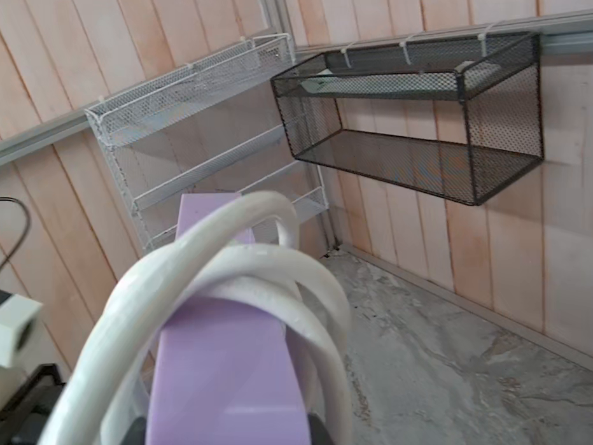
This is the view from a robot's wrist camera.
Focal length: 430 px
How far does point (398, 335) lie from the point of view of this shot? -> 27.5 inches
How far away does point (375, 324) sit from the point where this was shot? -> 28.6 inches
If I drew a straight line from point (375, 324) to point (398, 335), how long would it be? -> 1.7 inches
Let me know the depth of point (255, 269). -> 4.4 inches
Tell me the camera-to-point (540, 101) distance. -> 19.1 inches
